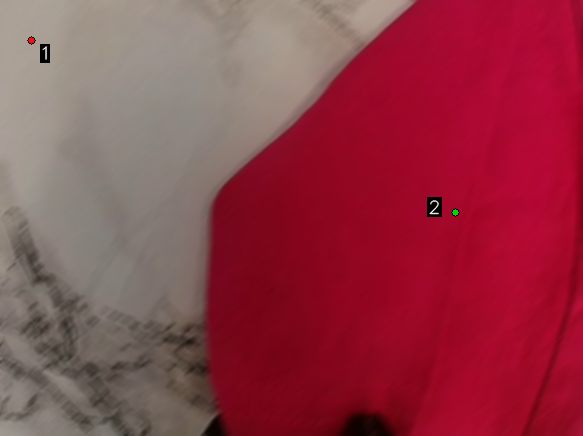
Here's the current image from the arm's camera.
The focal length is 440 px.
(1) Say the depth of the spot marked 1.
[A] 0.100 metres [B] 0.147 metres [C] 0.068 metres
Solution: A
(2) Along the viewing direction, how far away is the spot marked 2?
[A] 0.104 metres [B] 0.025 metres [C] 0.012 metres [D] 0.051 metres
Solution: A
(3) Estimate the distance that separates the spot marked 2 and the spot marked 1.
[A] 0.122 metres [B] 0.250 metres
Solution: A
